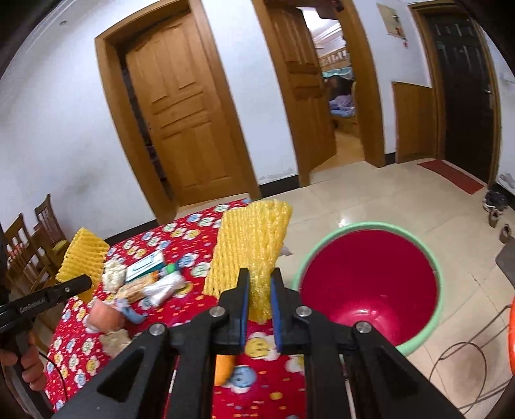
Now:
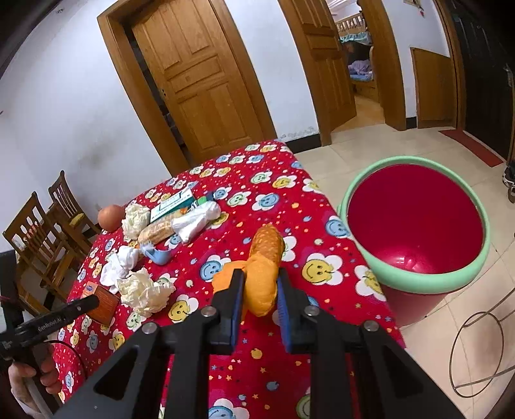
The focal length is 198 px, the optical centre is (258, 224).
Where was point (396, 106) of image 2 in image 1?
[375, 144]
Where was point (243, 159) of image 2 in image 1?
[211, 222]
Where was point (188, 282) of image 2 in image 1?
hidden
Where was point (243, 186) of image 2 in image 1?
[207, 255]
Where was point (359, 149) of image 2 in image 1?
[336, 189]
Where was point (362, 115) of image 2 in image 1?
[342, 152]
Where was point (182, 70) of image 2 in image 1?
[169, 105]
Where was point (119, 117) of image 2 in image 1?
[105, 148]
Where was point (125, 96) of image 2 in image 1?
[112, 128]
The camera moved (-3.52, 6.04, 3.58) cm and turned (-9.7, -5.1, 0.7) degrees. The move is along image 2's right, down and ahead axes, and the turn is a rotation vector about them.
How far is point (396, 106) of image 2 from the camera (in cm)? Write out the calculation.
In image 1: (375, 144)
Lens distortion: too large to triangulate
Depth by eye ≈ 131.1 cm
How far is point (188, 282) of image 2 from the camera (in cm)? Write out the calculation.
In image 1: hidden, so can't triangulate
Depth by eye ≈ 20.9 cm
